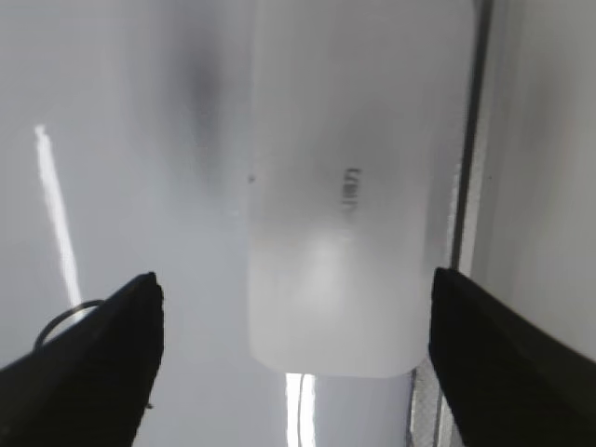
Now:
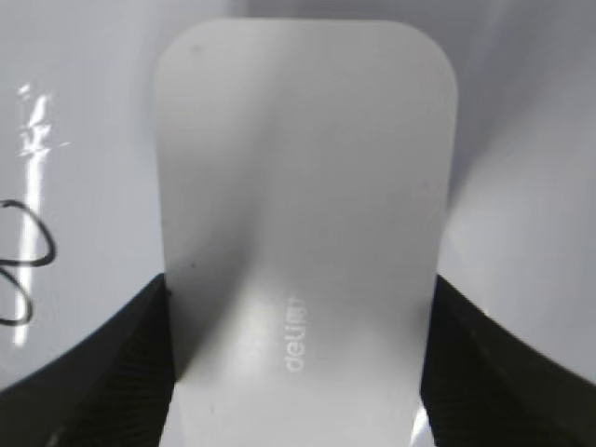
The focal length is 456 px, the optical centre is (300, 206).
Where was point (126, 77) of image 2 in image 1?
out of view
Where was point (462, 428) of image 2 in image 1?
on the gripper
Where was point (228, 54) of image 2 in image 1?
out of view
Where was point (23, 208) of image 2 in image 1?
out of view
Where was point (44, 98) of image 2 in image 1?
out of view
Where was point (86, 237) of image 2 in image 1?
out of view
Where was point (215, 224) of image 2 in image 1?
out of view
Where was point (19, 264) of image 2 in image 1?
out of view
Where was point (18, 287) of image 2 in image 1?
out of view
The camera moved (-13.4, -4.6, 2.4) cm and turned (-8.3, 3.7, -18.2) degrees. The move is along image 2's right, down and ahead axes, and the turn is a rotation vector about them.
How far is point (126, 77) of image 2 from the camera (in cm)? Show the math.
In image 1: out of view, so can't triangulate
Depth by eye ≈ 15.5 cm
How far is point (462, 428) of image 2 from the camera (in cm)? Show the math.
In image 1: it moves with the camera, so can't triangulate
Depth by eye ≈ 8.6 cm
